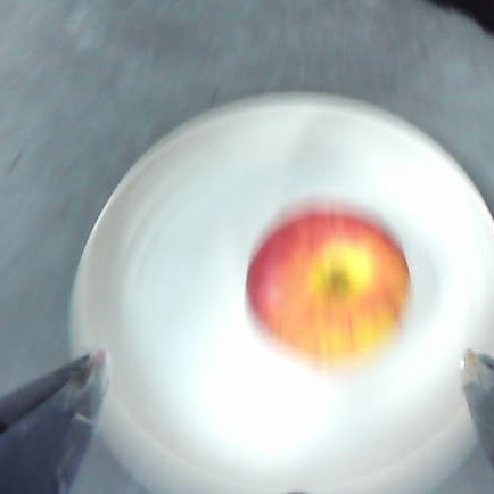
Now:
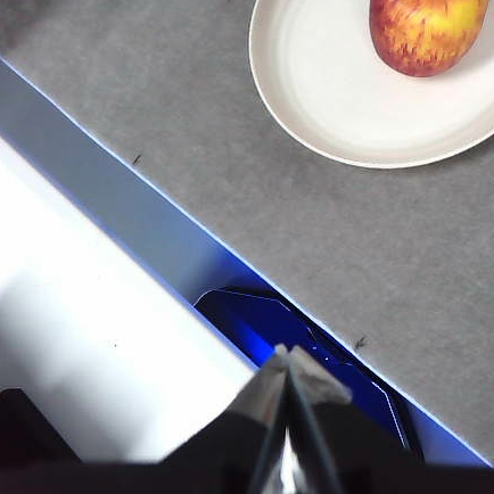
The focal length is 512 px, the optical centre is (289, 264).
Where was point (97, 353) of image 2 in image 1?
out of view
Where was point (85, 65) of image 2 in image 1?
out of view
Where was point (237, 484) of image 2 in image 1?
on the gripper
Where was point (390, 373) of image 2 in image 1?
out of view
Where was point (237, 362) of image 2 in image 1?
out of view
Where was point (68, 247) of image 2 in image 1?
out of view
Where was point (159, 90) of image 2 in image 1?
out of view
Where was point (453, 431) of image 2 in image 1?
out of view
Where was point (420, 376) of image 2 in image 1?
out of view
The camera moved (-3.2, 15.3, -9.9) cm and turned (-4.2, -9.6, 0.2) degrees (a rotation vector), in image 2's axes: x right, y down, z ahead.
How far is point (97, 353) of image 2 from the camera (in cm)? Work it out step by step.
Same point in image 1: out of view, so can't triangulate
Estimated depth ≈ 39.4 cm
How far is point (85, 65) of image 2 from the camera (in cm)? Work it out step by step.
Same point in image 1: out of view, so can't triangulate
Estimated depth ≈ 43.2 cm
